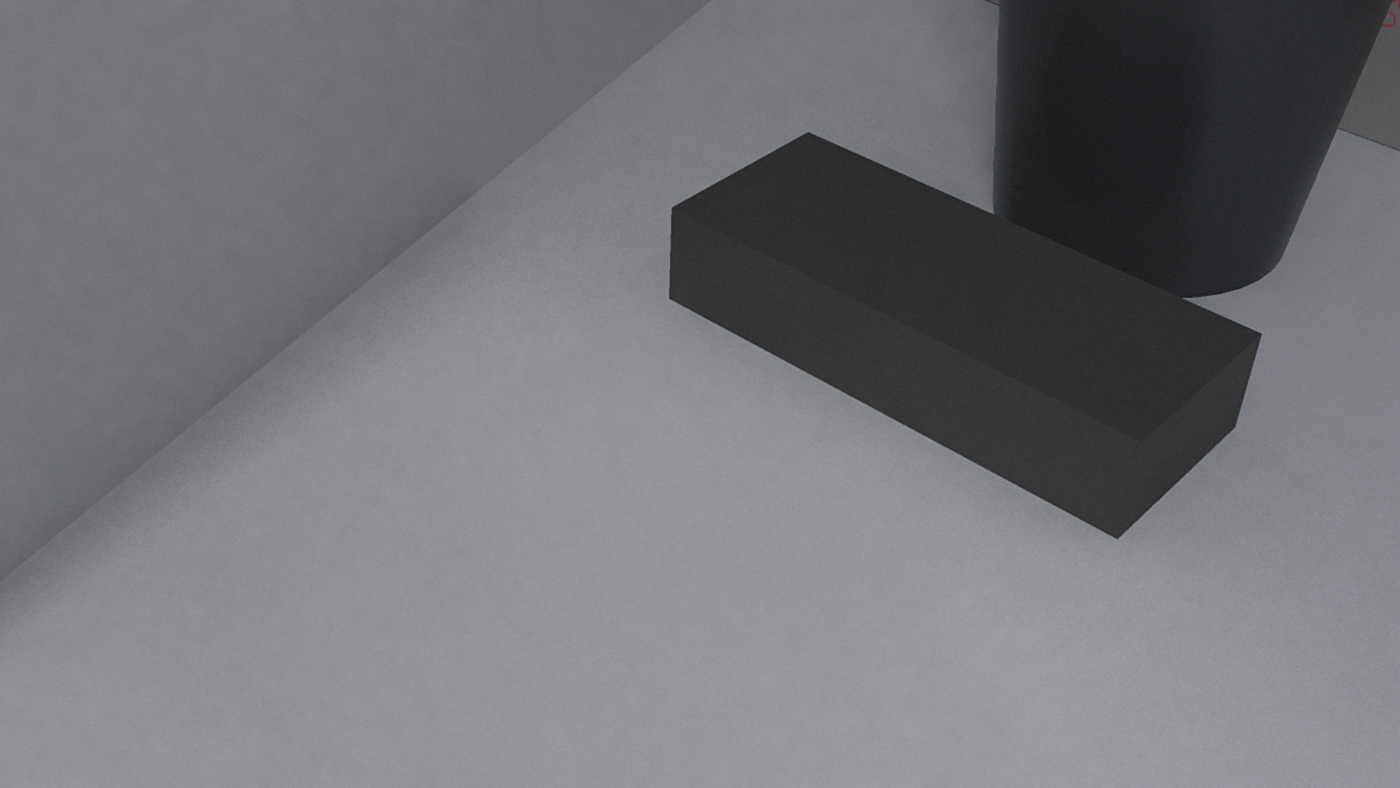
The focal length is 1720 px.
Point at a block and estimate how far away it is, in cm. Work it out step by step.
Position in the image: (964, 327)
Endpoints: (673, 207), (1213, 447)
Span in the image = sqrt((1213 - 673)**2 + (447 - 207)**2) = 591 px
Real span ~ 9.9 cm
Distance from the camera = focal length * real span / span in the image = 1720 * 9.9 / 591 = 28.8 cm
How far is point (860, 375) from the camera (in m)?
0.287
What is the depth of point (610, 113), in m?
0.366
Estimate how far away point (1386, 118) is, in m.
0.362
